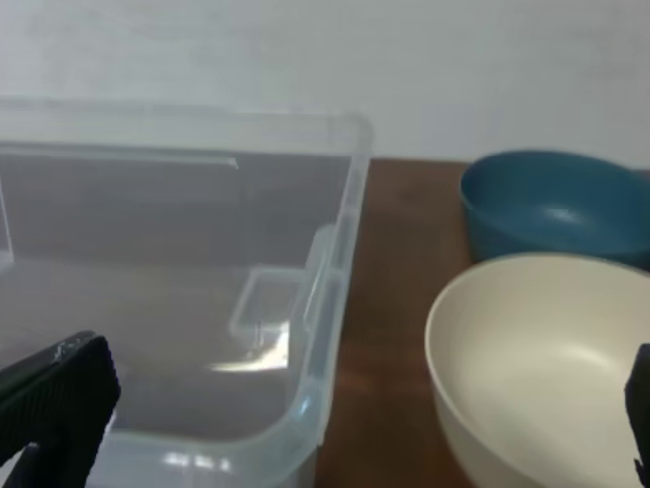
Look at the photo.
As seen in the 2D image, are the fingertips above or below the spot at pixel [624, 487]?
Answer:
above
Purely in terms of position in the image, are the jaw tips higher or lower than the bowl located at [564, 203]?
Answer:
lower
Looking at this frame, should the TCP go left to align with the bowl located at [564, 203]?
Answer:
no
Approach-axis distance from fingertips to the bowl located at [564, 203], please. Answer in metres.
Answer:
approx. 0.370 m
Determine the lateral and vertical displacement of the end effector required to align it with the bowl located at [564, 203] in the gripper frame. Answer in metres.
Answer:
right by 0.181 m, down by 0.146 m
